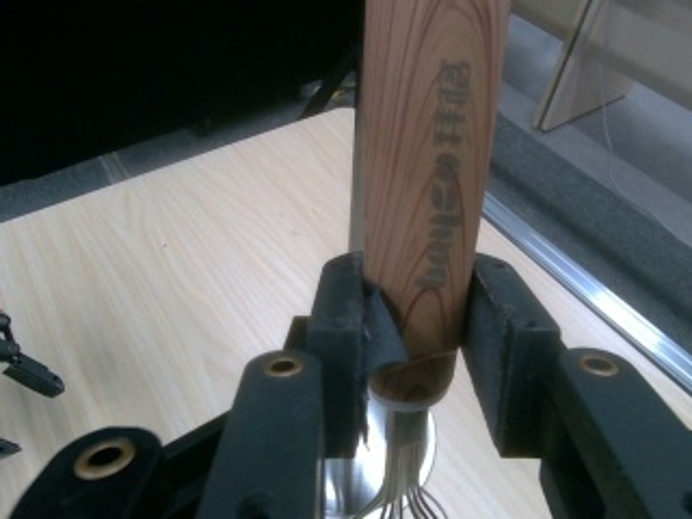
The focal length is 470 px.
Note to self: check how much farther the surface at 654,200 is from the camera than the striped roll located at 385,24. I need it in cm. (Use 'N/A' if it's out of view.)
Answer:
N/A
